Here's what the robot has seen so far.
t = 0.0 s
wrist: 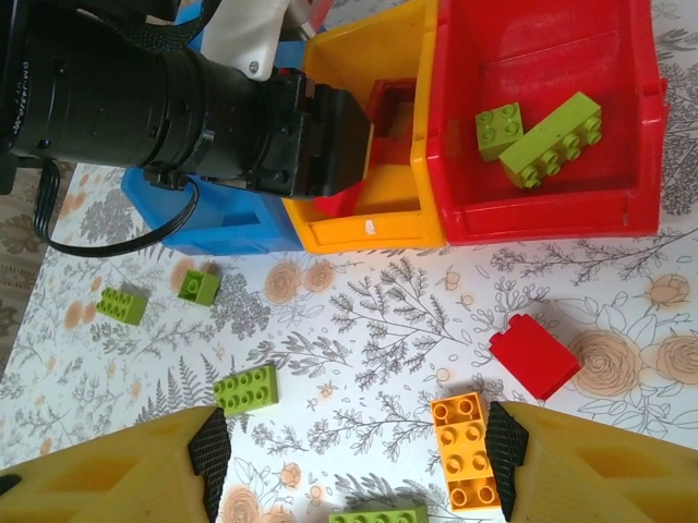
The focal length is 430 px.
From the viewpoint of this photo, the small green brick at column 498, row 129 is 31 cm away.
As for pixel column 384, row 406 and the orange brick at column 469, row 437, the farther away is pixel column 384, row 406.
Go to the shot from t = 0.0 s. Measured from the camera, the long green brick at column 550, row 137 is 27 cm away.
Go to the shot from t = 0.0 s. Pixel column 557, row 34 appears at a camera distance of 31 cm.
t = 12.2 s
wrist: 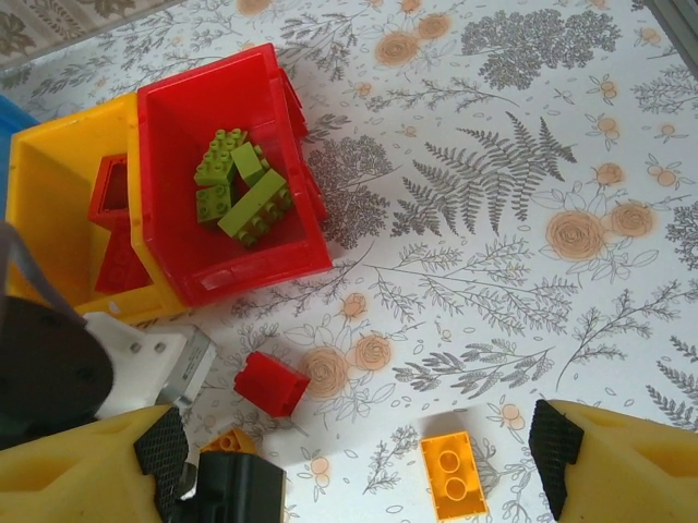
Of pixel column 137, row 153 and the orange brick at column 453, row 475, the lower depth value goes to the orange brick at column 453, row 475.
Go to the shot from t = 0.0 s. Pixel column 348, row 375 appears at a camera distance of 33 cm.
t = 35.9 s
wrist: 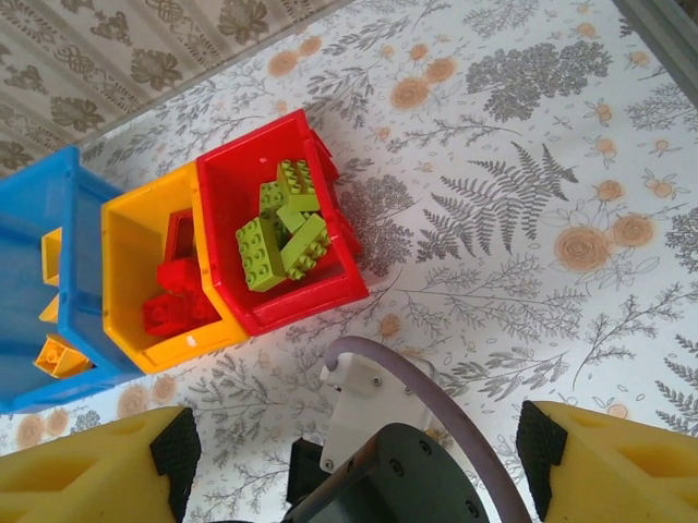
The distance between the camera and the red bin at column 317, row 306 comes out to 38 cm.
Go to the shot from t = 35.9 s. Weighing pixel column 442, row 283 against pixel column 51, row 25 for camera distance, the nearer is pixel column 442, row 283.
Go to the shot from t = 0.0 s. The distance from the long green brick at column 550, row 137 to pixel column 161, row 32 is 23 cm.
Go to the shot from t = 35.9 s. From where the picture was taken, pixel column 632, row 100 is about 38 cm away.
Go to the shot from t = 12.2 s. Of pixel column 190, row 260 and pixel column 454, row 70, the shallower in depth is pixel column 190, row 260.
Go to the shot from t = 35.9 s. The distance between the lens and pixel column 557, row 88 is 40 cm.
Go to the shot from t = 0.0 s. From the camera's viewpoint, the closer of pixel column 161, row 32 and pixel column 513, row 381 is pixel column 161, row 32.
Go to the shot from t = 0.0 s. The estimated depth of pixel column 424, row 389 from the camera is 30 cm.
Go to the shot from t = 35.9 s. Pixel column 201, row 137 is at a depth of 54 cm.
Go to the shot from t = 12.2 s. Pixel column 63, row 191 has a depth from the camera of 39 cm.
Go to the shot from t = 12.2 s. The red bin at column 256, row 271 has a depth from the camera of 32 cm.
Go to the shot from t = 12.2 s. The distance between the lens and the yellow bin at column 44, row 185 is 37 cm.
